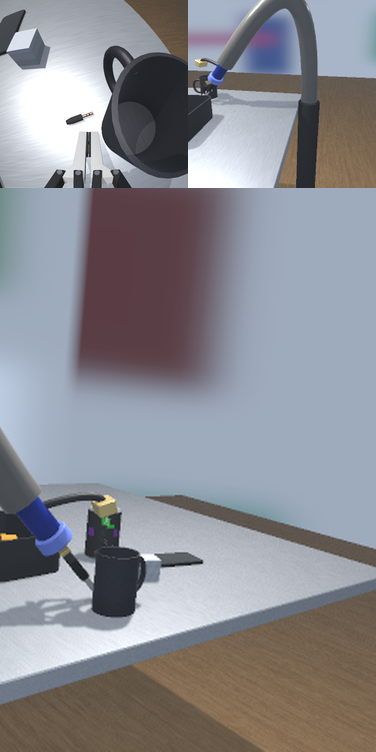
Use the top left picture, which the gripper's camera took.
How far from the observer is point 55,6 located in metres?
0.252

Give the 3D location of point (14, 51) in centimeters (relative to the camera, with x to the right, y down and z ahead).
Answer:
(-11.6, -6.2, 15.0)

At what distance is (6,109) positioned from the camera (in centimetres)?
15.9

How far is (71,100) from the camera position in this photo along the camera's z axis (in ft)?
0.537

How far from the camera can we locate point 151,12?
5.074 feet

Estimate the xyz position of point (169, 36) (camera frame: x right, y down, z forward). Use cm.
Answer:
(102.3, -77.0, 135.1)

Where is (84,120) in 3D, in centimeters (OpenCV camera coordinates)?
(-1.2, 3.4, 15.4)

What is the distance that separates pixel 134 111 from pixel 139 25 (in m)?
0.181

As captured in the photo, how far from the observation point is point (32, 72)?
0.181 metres

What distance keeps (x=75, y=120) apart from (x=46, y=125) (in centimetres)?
4.2

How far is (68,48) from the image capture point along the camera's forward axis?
19.6 cm

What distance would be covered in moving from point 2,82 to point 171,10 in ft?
8.691

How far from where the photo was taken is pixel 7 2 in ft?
0.989

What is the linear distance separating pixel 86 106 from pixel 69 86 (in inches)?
1.43

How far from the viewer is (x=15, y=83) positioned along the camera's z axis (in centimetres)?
17.5

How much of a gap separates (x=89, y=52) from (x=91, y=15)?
107 millimetres

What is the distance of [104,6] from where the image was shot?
9.62 inches
